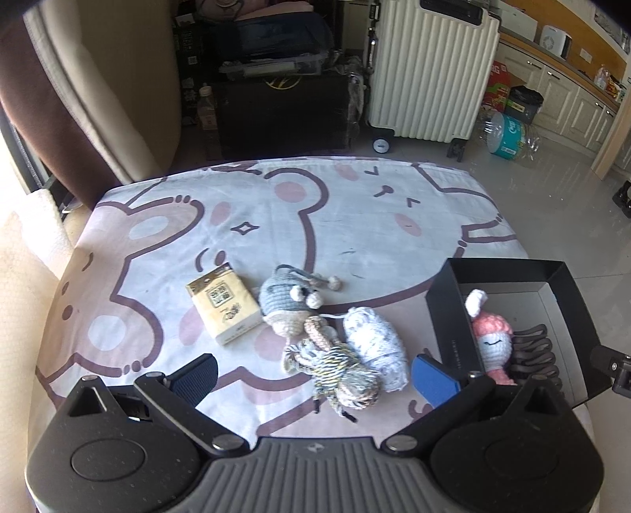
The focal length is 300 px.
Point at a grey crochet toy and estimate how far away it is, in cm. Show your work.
Position in the image: (290, 296)
Endpoints: (271, 275), (315, 312)
Size in the image = √((315 − 271)² + (312 − 275)²) = 57 px
Real size ≈ 5.3 cm
Depth = focal length × real size / size in the image = 300 × 5.3 / 57 = 27.9 cm
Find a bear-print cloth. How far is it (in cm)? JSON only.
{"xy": [379, 225], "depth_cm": 38.5}
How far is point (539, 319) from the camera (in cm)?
30.9
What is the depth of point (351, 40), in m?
0.85
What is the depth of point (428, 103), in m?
0.68
